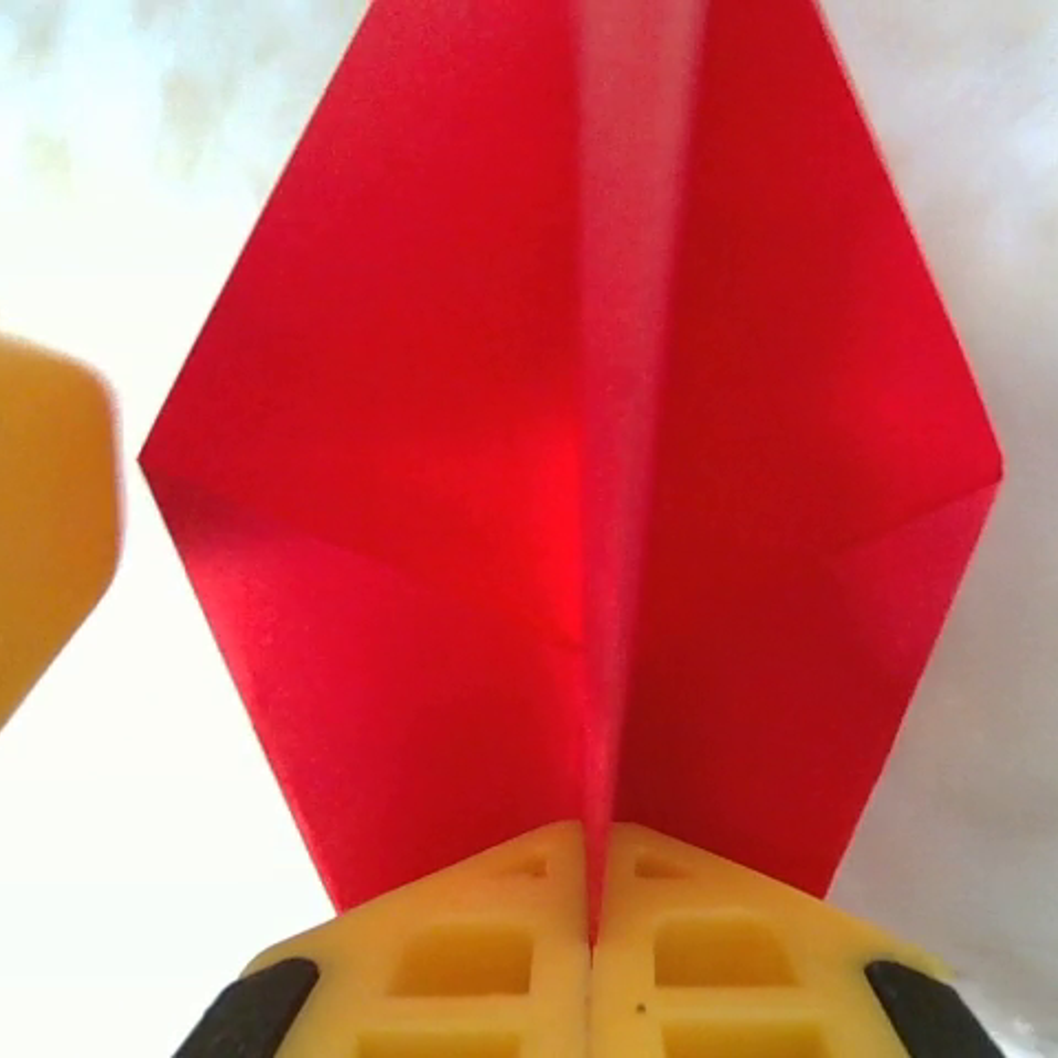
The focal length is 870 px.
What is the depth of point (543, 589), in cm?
9.1
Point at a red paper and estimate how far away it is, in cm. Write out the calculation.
Location: (574, 463)
Endpoints: (144, 461), (990, 433)
Size in pixels = √((990 - 144)² + (461 - 433)²) = 846 px
Real size ≈ 9.1 cm
Distance = focal length × real size / size in pixels = 870 × 9.1 / 846 = 9.4 cm
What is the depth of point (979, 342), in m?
0.110
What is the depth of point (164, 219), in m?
0.174
